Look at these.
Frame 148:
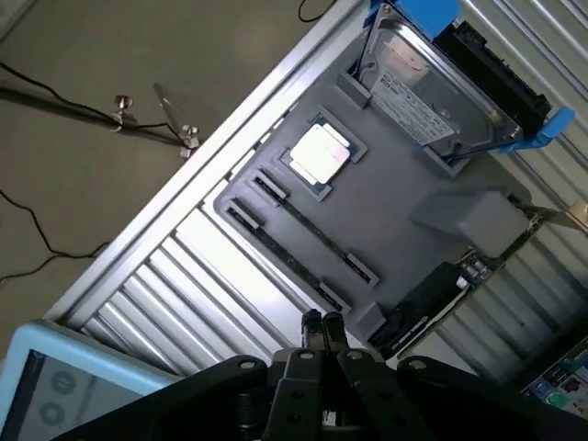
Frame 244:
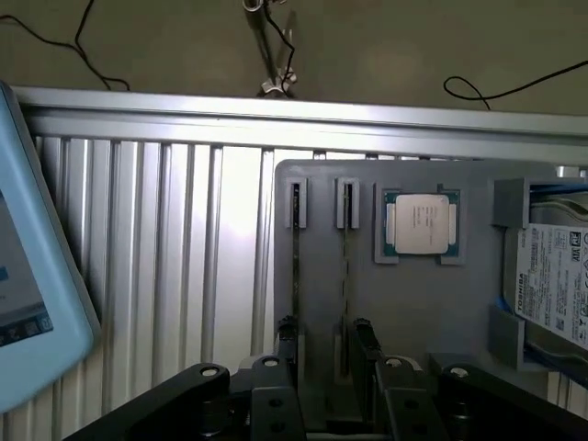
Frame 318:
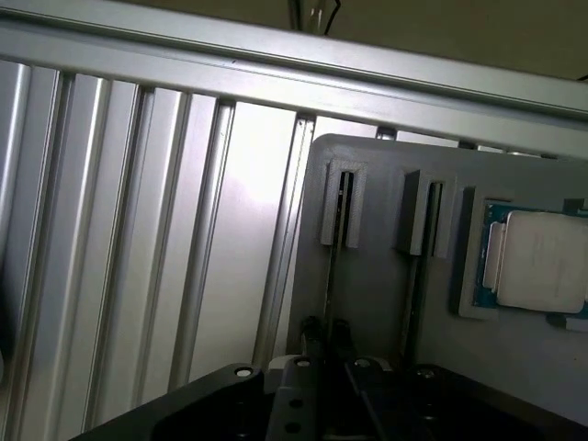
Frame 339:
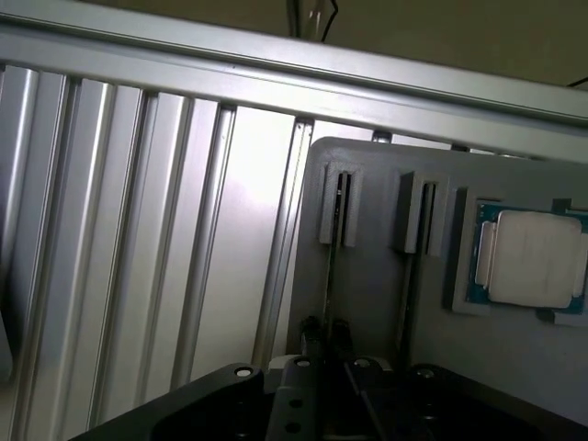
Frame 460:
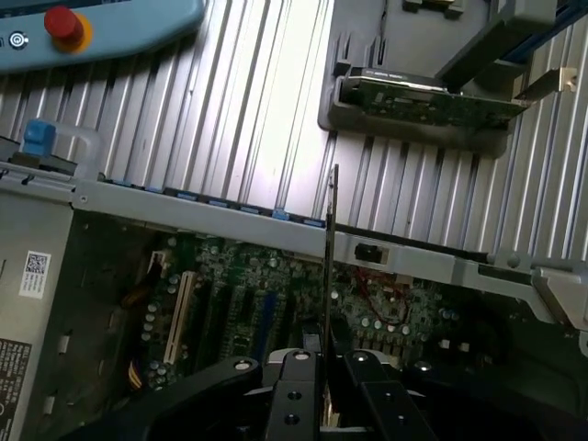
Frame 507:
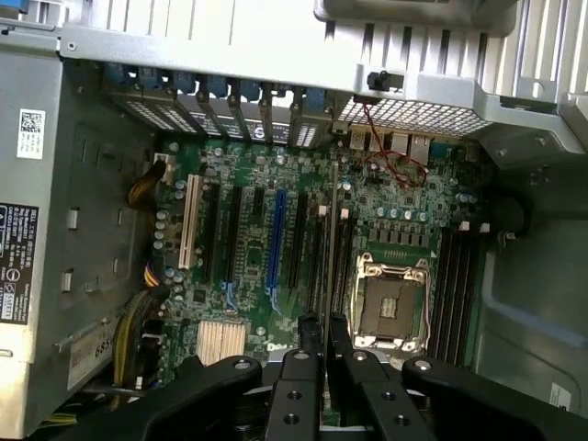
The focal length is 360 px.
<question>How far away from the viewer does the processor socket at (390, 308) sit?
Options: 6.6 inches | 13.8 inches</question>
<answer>13.8 inches</answer>
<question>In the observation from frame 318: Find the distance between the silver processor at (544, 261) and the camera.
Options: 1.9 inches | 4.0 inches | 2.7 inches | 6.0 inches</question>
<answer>6.0 inches</answer>
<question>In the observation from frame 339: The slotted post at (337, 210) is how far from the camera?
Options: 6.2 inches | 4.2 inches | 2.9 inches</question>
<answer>6.2 inches</answer>
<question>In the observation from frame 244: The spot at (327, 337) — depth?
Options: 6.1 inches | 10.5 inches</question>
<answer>10.5 inches</answer>
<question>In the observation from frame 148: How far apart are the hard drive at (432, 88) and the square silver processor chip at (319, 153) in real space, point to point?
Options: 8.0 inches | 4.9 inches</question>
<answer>4.9 inches</answer>
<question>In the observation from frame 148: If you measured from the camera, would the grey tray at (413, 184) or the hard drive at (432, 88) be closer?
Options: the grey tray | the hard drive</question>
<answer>the hard drive</answer>
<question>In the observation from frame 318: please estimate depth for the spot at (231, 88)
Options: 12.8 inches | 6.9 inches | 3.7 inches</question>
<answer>6.9 inches</answer>
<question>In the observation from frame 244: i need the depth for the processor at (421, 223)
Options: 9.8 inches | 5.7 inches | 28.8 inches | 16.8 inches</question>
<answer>9.8 inches</answer>
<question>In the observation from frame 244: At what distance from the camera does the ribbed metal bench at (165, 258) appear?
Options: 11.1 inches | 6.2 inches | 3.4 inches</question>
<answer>11.1 inches</answer>
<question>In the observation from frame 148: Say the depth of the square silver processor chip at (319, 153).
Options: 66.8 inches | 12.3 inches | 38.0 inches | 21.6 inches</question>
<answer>12.3 inches</answer>
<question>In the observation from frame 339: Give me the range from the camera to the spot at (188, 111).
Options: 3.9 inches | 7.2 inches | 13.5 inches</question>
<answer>7.2 inches</answer>
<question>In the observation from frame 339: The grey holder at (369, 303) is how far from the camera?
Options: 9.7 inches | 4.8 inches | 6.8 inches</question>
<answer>6.8 inches</answer>
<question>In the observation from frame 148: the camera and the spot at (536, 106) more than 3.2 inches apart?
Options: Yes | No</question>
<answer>Yes</answer>
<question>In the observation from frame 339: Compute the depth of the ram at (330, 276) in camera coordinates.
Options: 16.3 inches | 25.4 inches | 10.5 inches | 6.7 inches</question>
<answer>6.7 inches</answer>
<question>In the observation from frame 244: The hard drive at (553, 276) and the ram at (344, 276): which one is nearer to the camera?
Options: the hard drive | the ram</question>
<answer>the hard drive</answer>
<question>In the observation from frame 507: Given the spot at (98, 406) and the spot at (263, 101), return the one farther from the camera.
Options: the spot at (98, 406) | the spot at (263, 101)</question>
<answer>the spot at (98, 406)</answer>
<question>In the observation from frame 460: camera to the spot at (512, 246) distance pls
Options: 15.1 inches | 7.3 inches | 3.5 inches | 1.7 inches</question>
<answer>15.1 inches</answer>
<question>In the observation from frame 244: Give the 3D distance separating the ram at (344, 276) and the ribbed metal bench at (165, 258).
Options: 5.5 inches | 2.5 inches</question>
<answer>5.5 inches</answer>
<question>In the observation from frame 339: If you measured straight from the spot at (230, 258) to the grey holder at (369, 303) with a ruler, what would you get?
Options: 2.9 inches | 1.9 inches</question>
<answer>2.9 inches</answer>
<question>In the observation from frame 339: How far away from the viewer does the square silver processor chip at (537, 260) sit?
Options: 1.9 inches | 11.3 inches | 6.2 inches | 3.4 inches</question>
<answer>6.2 inches</answer>
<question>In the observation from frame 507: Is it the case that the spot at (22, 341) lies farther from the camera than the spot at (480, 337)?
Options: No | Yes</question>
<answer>No</answer>
